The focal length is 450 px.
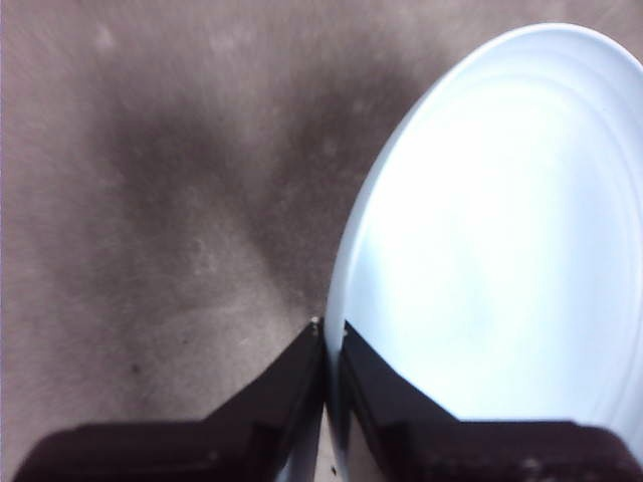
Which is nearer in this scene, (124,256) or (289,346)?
(289,346)

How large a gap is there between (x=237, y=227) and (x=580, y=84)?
19.1cm

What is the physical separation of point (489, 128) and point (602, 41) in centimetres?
5.1

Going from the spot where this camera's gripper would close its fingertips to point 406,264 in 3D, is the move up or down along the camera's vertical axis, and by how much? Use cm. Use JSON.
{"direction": "up", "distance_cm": 1.9}

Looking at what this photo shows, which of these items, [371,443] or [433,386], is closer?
[371,443]

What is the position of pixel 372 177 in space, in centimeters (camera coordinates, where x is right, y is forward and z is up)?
(1.2, 12.4, 1.8)

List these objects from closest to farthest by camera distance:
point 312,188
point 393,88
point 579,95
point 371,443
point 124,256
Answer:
point 371,443 → point 579,95 → point 124,256 → point 312,188 → point 393,88

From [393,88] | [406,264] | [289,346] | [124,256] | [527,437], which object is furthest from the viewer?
[393,88]

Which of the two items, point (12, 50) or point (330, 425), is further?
point (12, 50)

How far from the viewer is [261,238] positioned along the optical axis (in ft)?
0.92

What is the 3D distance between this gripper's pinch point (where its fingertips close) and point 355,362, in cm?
3.2

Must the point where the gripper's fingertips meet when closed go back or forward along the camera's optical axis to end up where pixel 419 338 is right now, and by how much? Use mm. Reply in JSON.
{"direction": "forward", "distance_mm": 35}

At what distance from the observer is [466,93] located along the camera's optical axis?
6.45 inches

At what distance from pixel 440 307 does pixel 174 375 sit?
162 millimetres

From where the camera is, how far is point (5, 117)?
0.875 feet

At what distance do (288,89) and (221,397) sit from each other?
19.8cm

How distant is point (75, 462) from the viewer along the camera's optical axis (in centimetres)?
5.2

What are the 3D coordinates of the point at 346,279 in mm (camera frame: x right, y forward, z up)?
(4, 115, -10)

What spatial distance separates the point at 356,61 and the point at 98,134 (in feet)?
0.57

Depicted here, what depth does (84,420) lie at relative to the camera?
9.61 inches

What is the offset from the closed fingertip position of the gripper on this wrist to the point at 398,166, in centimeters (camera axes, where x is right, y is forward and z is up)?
(2.4, 2.2, 5.2)

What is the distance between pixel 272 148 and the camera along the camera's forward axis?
294 millimetres

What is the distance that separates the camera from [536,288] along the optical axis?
19.9 centimetres

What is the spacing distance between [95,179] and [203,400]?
143mm

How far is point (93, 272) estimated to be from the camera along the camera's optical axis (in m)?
0.26

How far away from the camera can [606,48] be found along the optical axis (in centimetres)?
17.2

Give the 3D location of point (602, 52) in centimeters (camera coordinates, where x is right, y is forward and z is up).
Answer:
(10.4, 17.3, 7.2)
